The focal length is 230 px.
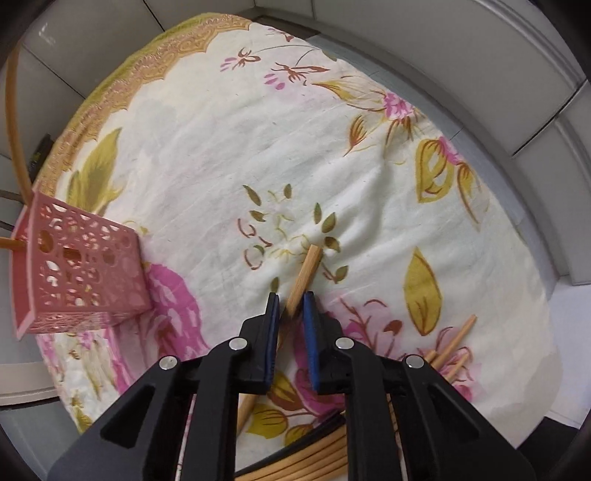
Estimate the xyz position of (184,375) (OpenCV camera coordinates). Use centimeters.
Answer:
(-3.7, 4.6, 6.4)

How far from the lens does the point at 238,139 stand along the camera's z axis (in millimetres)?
154

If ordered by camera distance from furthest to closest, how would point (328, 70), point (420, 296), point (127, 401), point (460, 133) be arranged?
point (460, 133) → point (328, 70) → point (420, 296) → point (127, 401)

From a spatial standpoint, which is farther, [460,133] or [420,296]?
[460,133]

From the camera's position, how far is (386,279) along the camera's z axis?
0.121m

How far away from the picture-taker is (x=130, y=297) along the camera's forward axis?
124 mm

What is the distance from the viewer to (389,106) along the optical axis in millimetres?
139

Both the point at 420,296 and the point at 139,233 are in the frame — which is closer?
the point at 420,296

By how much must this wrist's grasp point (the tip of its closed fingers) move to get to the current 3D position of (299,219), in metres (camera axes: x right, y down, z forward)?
(0.004, -0.052, 0.006)

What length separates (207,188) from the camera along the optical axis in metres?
0.151

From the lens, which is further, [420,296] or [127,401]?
[420,296]

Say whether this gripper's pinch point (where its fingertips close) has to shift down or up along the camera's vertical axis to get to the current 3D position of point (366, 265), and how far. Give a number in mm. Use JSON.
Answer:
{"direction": "up", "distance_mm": 25}

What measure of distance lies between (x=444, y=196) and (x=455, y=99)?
0.516m

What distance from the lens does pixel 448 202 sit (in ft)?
0.395

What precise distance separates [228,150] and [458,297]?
186 millimetres

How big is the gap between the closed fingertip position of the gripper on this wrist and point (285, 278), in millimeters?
18

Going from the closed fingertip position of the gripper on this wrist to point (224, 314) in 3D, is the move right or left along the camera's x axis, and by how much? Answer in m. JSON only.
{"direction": "left", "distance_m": 0.043}

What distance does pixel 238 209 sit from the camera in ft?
0.472

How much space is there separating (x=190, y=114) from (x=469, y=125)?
2.118ft

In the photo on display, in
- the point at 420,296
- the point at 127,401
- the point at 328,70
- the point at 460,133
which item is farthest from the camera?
the point at 460,133

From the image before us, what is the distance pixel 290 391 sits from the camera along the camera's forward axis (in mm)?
119

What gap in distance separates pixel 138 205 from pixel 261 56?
187 millimetres

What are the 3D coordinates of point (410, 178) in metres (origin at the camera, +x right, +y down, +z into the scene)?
(0.076, -0.042, 0.127)

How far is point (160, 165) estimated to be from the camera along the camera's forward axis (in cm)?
16.3

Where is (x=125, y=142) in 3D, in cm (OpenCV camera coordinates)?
(-17.9, -11.0, 17.9)

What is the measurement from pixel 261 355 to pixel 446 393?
0.218ft

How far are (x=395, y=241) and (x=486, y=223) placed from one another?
0.247 feet
